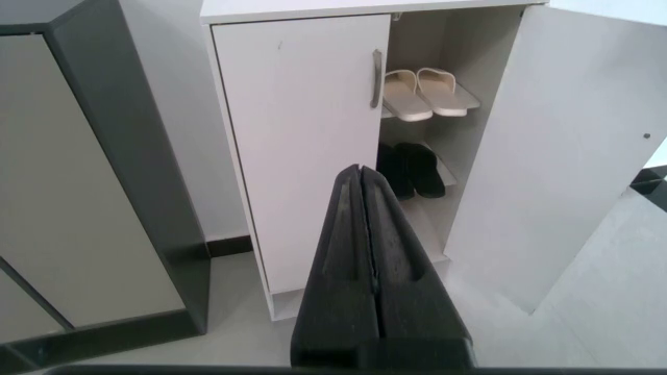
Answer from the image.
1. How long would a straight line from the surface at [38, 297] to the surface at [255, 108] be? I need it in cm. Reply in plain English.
It comes to 59.2 cm.
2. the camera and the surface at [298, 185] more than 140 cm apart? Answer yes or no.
no
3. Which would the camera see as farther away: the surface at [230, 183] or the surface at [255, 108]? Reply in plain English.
The surface at [230, 183].
